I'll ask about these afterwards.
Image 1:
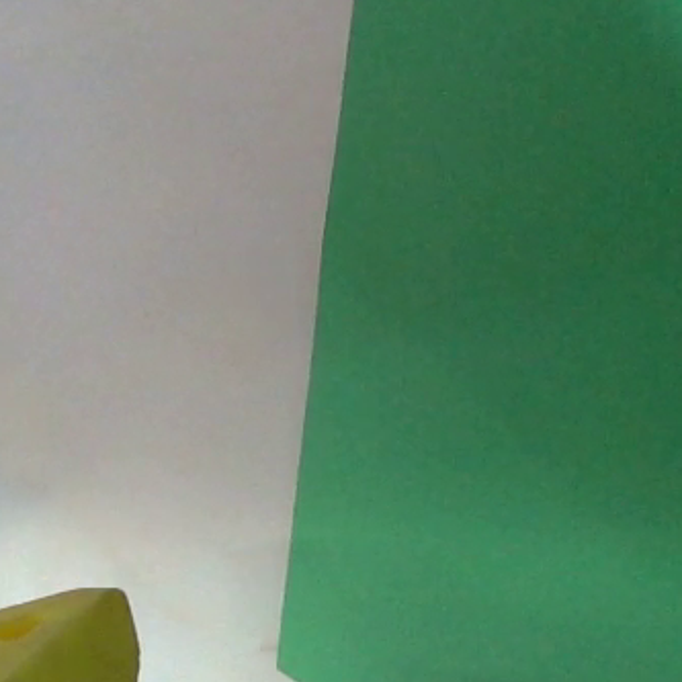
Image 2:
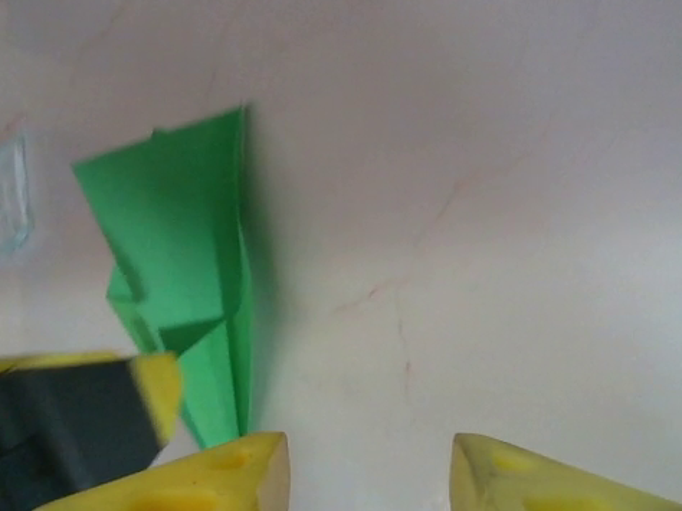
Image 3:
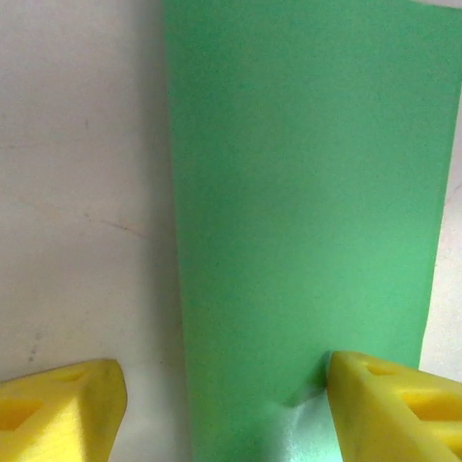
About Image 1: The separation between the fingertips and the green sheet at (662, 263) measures 5 centimeters.
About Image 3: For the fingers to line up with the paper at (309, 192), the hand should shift 2 centimeters to the right.
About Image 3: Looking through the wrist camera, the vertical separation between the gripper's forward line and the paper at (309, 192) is 4 centimeters up.
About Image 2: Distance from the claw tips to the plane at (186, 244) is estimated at 21 centimeters.
